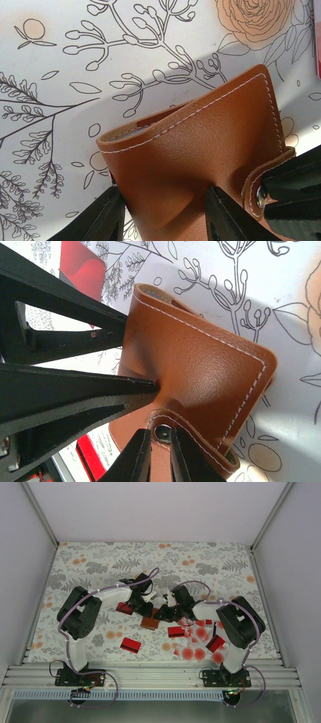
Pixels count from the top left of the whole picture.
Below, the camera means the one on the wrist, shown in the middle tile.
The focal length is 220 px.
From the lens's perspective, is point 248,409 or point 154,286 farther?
point 154,286

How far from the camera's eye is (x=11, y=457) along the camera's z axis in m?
0.082

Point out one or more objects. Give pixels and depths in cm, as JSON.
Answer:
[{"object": "card holder", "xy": [197, 361], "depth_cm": 8.4}]

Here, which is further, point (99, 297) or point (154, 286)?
point (99, 297)

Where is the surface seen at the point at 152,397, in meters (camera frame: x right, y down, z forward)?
(-0.004, 0.017, 0.102)

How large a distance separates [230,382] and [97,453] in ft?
0.598

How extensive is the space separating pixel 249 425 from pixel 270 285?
5.3 cm

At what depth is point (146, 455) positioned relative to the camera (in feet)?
0.231

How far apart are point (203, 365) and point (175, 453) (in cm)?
3.3

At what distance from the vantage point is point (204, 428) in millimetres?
87

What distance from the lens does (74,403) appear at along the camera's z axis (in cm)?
7.1

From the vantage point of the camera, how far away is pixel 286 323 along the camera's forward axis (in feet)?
0.234

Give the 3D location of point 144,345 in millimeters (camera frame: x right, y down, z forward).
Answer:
(-8, -8, 104)

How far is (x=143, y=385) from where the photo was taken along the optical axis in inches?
3.77

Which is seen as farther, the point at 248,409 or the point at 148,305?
the point at 148,305

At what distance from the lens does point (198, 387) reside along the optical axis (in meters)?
0.085

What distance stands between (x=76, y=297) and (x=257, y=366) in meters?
0.085

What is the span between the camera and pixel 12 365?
6.3cm
